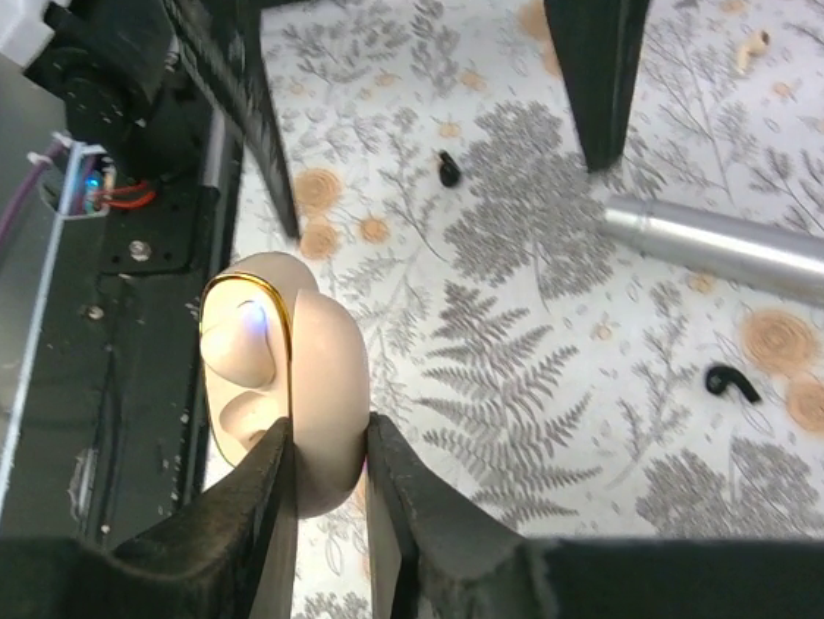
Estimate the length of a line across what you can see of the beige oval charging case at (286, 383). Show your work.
Physical span ≈ 6.0 cm
Endpoints: (271, 253), (303, 517)
Apparent span = √((303 - 271)² + (517 - 253)²) = 266 px
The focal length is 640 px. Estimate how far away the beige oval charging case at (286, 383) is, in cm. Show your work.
Depth = focal length × physical span / apparent span = 640 × 6.0 / 266 = 14.4 cm
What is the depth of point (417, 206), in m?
0.433
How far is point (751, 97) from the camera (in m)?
0.414
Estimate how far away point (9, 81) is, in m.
0.554
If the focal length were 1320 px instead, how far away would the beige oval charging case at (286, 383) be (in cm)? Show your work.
Depth = focal length × physical span / apparent span = 1320 × 6.0 / 266 = 29.8 cm
